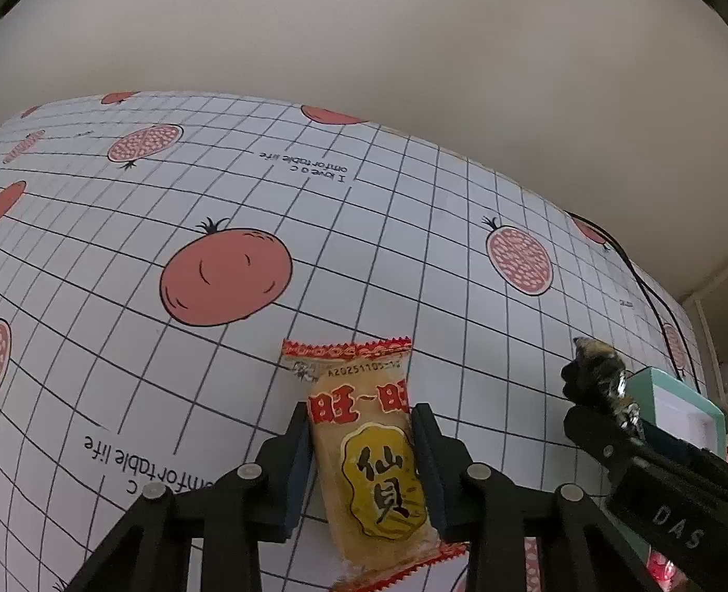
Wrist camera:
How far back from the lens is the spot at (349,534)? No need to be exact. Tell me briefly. The depth of the spot at (349,534) is 86 millimetres.
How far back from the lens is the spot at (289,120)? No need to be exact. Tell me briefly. The depth of the spot at (289,120) is 253 millimetres.
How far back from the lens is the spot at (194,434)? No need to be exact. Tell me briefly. The depth of the spot at (194,434) is 110 millimetres.
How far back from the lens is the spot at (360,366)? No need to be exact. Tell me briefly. The depth of the spot at (360,366) is 121 millimetres.
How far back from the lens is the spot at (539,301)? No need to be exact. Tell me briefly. The depth of the spot at (539,301) is 200 millimetres.
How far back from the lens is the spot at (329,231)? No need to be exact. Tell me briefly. The depth of the spot at (329,231) is 186 millimetres.
